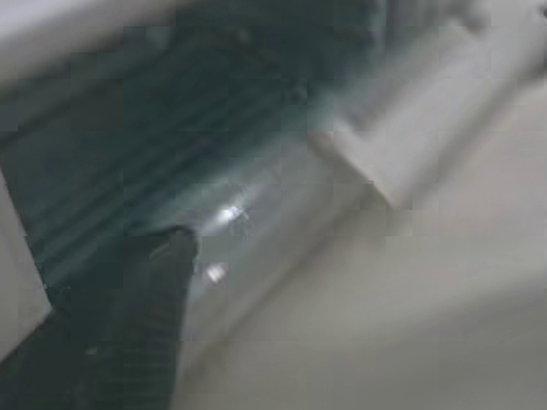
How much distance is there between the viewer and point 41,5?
0.491 ft

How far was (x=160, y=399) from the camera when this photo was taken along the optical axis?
0.278 feet

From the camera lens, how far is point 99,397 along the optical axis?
0.216 feet

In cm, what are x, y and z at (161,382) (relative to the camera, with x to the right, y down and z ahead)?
(-1.4, 2.3, 8.6)

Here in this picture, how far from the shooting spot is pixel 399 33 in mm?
305

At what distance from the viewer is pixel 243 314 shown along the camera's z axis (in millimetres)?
297

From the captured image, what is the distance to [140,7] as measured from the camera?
16.5 cm

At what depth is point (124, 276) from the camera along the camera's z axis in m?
0.082

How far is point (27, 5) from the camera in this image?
0.150m

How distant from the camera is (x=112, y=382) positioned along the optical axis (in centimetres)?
6.9
